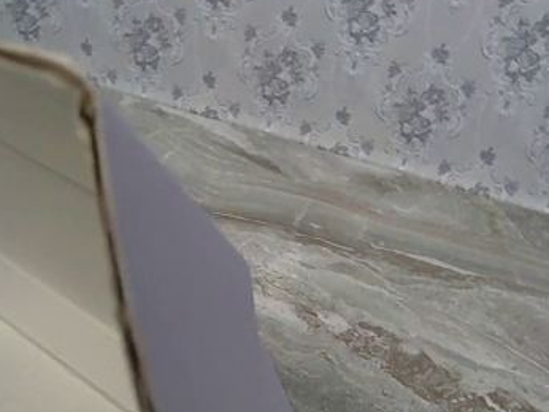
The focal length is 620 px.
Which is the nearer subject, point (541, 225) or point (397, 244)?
point (397, 244)

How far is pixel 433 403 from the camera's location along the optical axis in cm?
27.5

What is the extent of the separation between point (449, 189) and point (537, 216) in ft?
0.21

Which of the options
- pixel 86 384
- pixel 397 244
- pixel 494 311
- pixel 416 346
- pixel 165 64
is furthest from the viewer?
pixel 165 64

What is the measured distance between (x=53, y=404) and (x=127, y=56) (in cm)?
36.9

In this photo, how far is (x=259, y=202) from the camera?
0.40m

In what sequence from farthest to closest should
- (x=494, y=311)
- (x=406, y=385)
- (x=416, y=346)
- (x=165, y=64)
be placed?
(x=165, y=64) → (x=494, y=311) → (x=416, y=346) → (x=406, y=385)

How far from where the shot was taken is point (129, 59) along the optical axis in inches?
21.20

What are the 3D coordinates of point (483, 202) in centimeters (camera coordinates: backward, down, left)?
(-45.2, -0.2, -14.9)

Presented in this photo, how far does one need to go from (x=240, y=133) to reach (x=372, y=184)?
0.11 m

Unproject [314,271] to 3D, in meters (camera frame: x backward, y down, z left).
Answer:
(-0.346, 0.037, -0.022)

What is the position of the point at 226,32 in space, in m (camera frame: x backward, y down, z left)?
(-0.504, -0.137, 0.039)

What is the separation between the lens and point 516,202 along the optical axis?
19.47 inches

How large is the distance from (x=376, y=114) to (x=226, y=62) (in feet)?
0.42

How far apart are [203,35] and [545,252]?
11.99 inches

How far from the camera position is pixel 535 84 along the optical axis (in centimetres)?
45.4

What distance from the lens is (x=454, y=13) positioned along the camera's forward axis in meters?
0.45

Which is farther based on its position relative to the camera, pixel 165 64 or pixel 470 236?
pixel 165 64

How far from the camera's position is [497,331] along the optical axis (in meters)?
0.33

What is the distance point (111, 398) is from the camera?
235 mm

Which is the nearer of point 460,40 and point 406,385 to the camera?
point 406,385

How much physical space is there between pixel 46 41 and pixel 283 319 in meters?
0.38

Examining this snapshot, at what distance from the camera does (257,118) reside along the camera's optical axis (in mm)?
528
